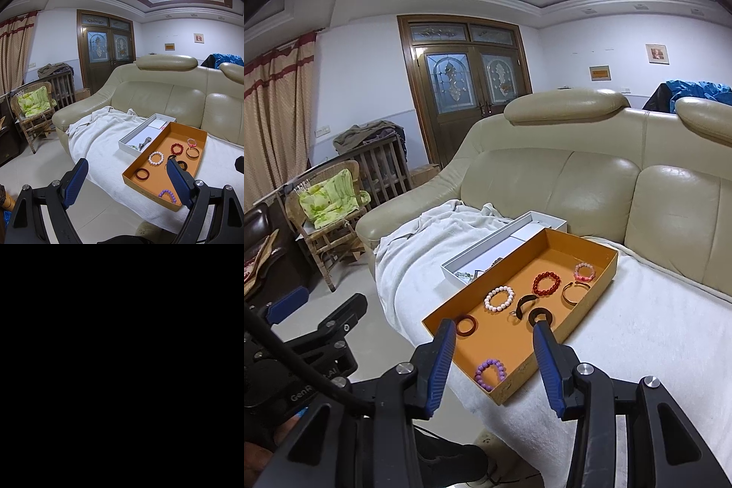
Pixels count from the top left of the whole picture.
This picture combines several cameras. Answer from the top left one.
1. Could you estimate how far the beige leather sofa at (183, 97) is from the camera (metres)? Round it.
0.64 metres
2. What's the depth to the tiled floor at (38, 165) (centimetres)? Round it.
95 centimetres
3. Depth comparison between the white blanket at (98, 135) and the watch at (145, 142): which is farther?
the white blanket
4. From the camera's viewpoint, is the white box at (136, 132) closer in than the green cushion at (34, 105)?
yes
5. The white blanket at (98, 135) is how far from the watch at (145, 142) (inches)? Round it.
10 inches
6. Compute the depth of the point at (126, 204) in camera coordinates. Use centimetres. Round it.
33 centimetres
